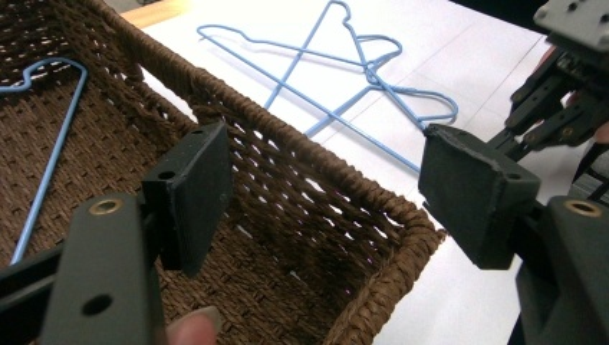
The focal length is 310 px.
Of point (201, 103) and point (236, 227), point (201, 103) is higher.
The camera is 217 mm above the table.
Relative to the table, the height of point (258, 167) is 79 mm.
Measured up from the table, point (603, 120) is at 88 mm.
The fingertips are 136 mm off the table.
